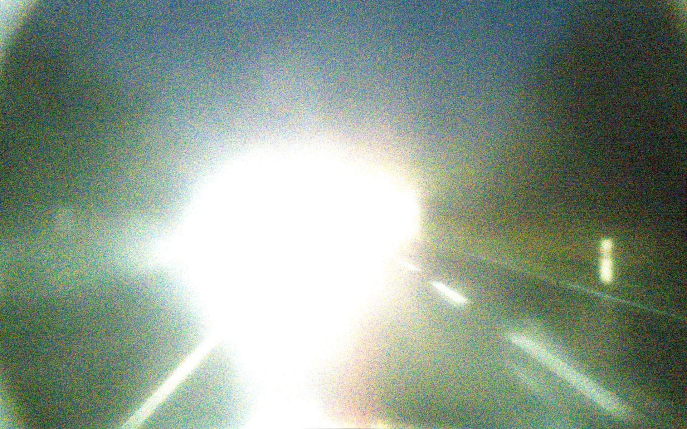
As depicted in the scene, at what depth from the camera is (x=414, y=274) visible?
57.0 m

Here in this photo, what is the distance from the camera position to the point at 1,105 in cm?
2464

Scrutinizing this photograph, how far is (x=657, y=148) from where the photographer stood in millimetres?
19541

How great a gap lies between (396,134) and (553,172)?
29.4 m

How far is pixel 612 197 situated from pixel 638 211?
2.86 metres

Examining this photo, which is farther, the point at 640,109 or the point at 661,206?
the point at 640,109

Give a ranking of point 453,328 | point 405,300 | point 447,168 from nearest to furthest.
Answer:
point 453,328 → point 405,300 → point 447,168

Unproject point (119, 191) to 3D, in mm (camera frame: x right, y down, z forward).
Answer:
(-14953, -1239, 37655)

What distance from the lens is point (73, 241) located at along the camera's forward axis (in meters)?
27.8

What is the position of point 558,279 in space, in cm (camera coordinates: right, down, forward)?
(503, 156, 1389)

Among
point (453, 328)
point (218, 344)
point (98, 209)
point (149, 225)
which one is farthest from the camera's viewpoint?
point (149, 225)

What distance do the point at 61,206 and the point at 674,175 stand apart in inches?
1188

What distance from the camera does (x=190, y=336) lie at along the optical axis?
24.4 feet

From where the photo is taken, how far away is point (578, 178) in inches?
1115

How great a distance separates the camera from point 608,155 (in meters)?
22.8

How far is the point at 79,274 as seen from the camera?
1421 cm

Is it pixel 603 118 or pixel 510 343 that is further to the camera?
pixel 603 118

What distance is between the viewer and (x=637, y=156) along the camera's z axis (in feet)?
69.1

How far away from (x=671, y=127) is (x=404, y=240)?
38.9m

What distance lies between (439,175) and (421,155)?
2639 mm

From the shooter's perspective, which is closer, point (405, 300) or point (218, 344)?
point (218, 344)

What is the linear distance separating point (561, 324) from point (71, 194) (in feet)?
101

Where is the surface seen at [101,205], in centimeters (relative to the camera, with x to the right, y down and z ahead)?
(-1568, -36, 3659)
